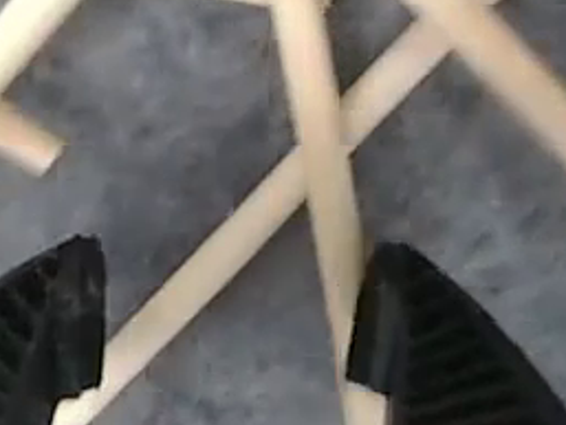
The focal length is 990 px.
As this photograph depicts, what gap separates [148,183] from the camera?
0.128m

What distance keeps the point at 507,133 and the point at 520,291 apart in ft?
0.076

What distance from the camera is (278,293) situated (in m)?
0.136

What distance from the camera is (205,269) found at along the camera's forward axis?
13.1cm

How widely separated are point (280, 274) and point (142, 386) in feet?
0.082

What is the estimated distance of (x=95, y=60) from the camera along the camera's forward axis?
12.0cm

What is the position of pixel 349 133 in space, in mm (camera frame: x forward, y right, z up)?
(126, 8, 10)

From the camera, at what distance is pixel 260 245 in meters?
0.130

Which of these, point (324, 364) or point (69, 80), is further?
point (324, 364)

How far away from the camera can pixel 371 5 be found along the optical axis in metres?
0.123

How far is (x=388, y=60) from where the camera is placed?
0.124m

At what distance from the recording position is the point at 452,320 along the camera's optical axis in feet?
0.366

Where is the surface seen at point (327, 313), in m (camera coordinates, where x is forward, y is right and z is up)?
(0.138, 0.006, -0.014)

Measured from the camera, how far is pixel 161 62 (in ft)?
0.399

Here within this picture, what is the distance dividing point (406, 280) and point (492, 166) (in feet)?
0.086

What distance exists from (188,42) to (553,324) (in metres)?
0.065

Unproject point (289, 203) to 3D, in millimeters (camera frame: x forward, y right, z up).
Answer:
(128, 1, 1)

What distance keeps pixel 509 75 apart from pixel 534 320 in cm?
4.0

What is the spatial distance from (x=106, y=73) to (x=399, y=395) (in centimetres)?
5.1
